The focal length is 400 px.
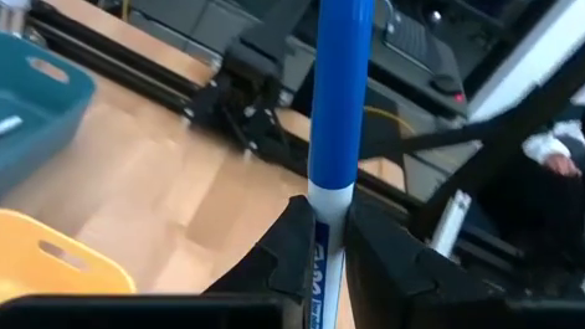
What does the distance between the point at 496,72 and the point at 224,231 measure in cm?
281.6

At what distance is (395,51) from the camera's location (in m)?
1.08

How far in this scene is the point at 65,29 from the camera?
1.952ft

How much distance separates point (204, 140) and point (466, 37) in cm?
285.5

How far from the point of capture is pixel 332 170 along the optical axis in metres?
0.09

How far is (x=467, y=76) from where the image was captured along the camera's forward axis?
302.0 cm

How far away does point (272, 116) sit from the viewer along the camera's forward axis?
60.7 cm

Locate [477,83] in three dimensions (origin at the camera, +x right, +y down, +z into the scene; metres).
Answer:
(1.352, -0.591, 2.904)

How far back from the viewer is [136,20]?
2157mm

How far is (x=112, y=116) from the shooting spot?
1.778ft

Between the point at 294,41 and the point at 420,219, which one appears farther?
the point at 420,219

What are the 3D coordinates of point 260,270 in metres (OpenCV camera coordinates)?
(-0.005, 0.017, 0.067)

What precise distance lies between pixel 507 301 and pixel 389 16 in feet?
4.12

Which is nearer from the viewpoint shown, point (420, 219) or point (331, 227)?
point (331, 227)

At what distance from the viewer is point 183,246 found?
453 mm

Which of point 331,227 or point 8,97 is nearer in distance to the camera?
point 331,227

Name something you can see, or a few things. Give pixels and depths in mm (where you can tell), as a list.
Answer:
- white barrel (323,246)
- blue marker (339,94): 87 mm

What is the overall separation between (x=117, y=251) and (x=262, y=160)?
0.880 feet
